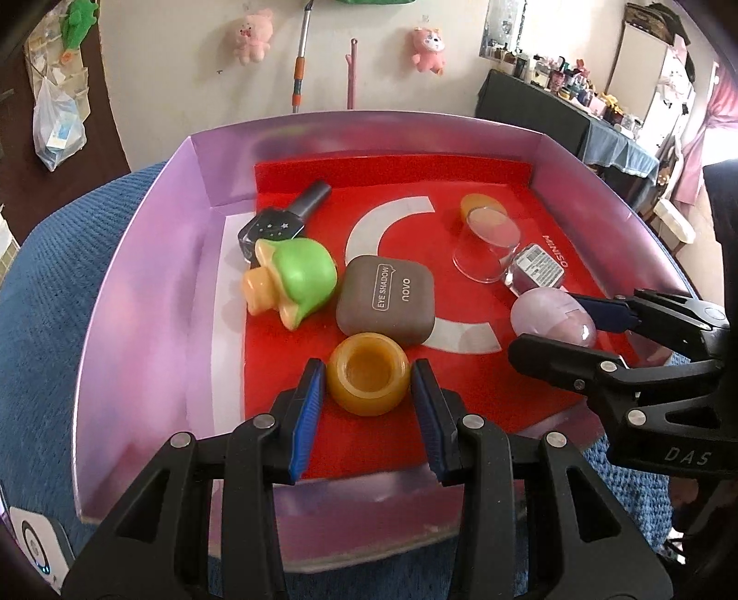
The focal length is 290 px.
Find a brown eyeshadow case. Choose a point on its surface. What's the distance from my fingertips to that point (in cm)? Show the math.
Where the fingertips would meet: pixel (366, 369), depth ~ 13.1 cm
Brown eyeshadow case: pixel (388, 297), depth ~ 13.8 cm
Forward = object depth - fingertip depth = 13.8 - 13.1 = 0.7 cm
Right of the fingertips ~ 1.1 cm
Down from the fingertips ~ -3.4 cm
Total distance = sqrt(forward**2 + right**2 + down**2) = sqrt(0.7**2 + 1.1**2 + (-3.4)**2) = 3.6 cm
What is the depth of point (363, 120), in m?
0.181
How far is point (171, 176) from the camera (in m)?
0.128
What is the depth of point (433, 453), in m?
0.075
